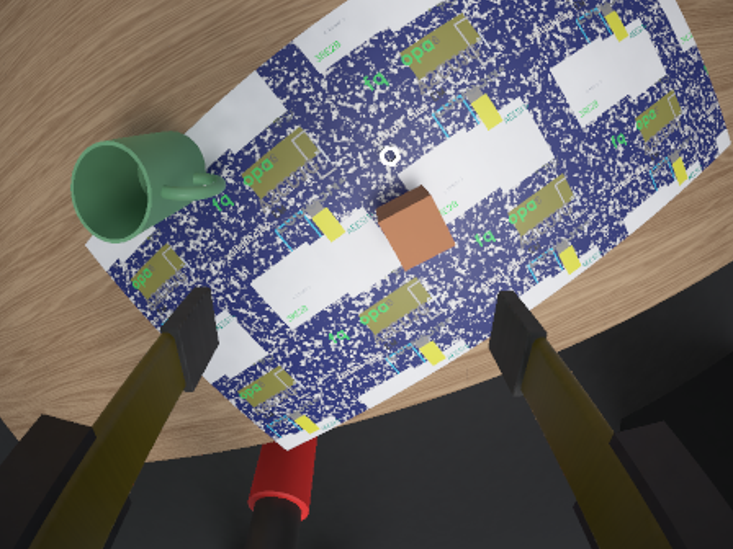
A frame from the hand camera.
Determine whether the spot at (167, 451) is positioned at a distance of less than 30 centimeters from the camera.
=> no
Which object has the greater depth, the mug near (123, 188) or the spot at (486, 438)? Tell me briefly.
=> Looks like the spot at (486, 438).
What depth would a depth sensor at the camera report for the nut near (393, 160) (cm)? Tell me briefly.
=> About 32.7 centimeters.
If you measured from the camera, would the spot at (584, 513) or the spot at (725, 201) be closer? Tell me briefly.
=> The closer one is the spot at (584, 513).
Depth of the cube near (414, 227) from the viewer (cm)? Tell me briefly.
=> 31.1 centimeters, roughly.
